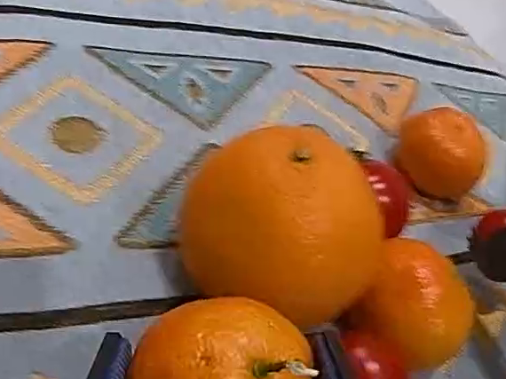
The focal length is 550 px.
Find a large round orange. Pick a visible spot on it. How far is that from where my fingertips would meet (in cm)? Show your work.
Where the fingertips would meet: pixel (215, 355), depth ~ 13.1 cm
Large round orange: pixel (279, 217), depth ~ 13.3 cm
Forward = object depth - fingertip depth = 13.3 - 13.1 = 0.2 cm
Right of the fingertips ~ 1.5 cm
Down from the fingertips ~ -3.3 cm
Straight-line distance = sqrt(forward**2 + right**2 + down**2) = sqrt(0.2**2 + 1.5**2 + (-3.3)**2) = 3.6 cm
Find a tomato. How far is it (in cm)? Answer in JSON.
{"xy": [377, 366], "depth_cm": 14.4}
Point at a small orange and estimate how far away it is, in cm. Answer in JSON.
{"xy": [441, 150], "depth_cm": 22.2}
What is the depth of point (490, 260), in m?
0.183
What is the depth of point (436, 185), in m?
0.228
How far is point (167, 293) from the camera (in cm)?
15.9
